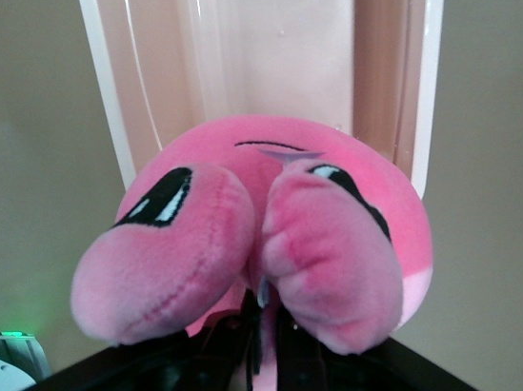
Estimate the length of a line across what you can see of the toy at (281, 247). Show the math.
Real span ≈ 14.2 cm
Edges: (118, 213), (430, 278)
Span in pixels = √((430 - 118)² + (278 - 213)²) = 319 px
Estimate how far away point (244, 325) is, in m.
0.12
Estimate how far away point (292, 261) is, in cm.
9.3
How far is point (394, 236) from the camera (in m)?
0.16
